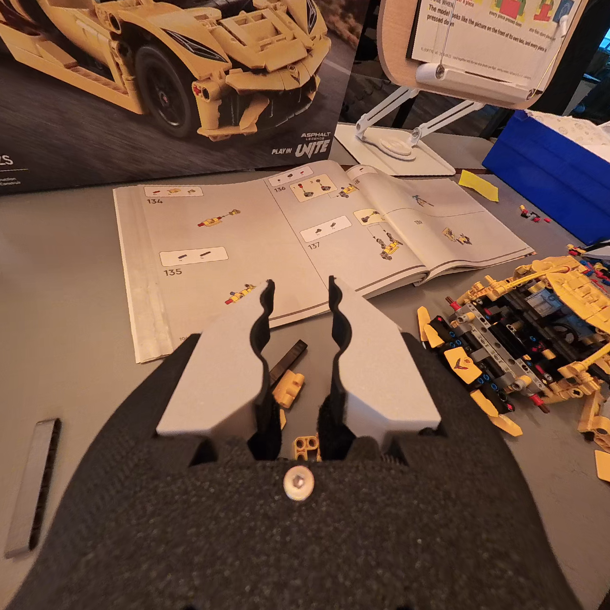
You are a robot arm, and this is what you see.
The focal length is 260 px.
Compute the depth of the point at (x=117, y=140) in camera coordinates.
(A) 22.8 centimeters (B) 44.0 centimeters
Answer: A
What's the camera depth reading for the point at (x=270, y=542)?
(A) 4.2 centimeters (B) 8.8 centimeters
Answer: A
Out of the point at (x=430, y=559) and the point at (x=346, y=444), which one is the farther away?
(A) the point at (x=346, y=444) (B) the point at (x=430, y=559)
Answer: A
Tell me the distance between the camera and the point at (x=437, y=399).
(A) 12.3 centimeters (B) 7.0 centimeters
Answer: B
Report the depth value at the point at (x=68, y=303).
(A) 10.1 centimeters (B) 17.8 centimeters
Answer: B
The point at (x=107, y=296): more than 30 centimeters from the lens or not?
(A) No (B) Yes
Answer: A
Please compute the straight-line distance between the point at (x=107, y=296) and the point at (x=270, y=542).
(A) 56.2 centimeters (B) 20.7 centimeters (C) 34.1 centimeters (D) 12.5 centimeters
Answer: B
